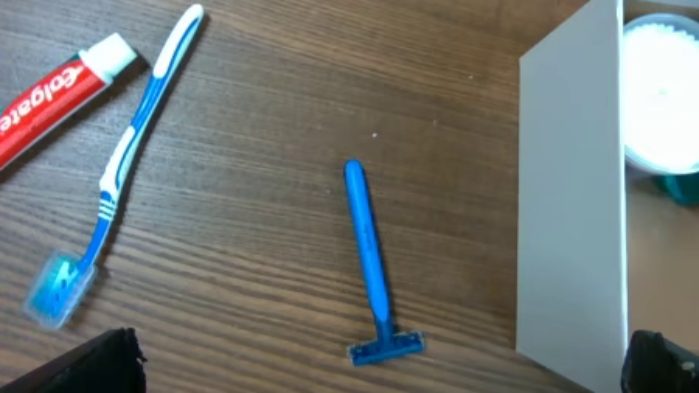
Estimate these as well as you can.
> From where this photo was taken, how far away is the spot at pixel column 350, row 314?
291 millimeters
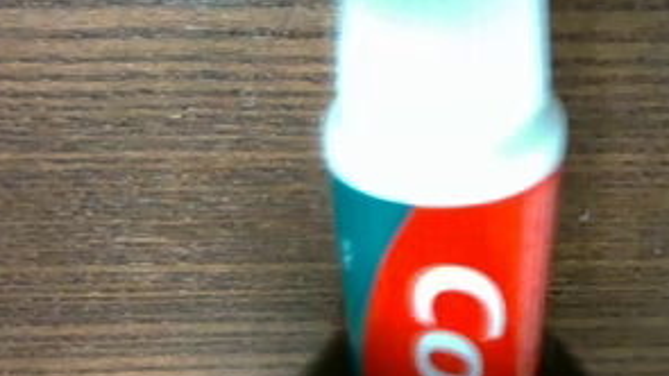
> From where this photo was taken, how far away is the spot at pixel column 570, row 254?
86 millimeters
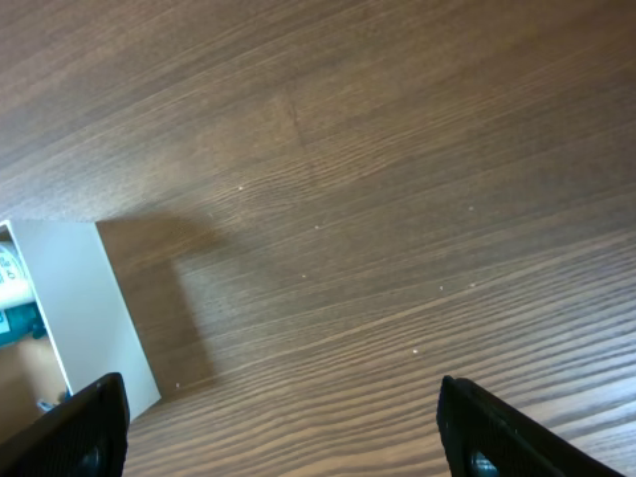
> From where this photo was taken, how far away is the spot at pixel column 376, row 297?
376 millimeters
